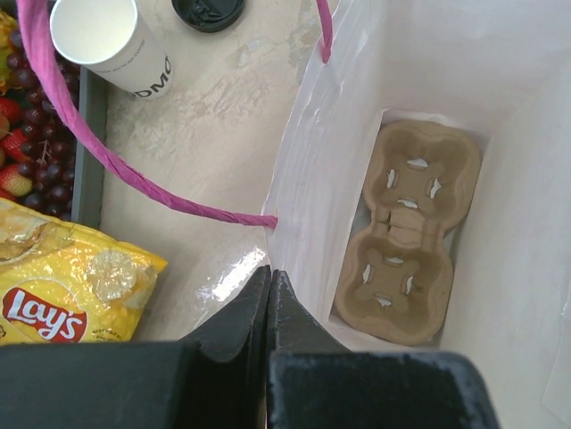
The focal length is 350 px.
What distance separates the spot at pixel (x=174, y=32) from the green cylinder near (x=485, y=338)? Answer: No green cylinder in view, so I can't say.
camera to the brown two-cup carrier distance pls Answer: 300 mm
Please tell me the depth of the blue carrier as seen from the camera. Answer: This photo doesn't show any blue carrier.
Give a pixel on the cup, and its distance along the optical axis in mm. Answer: (x=107, y=37), 329 mm
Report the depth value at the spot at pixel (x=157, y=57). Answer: 380 mm
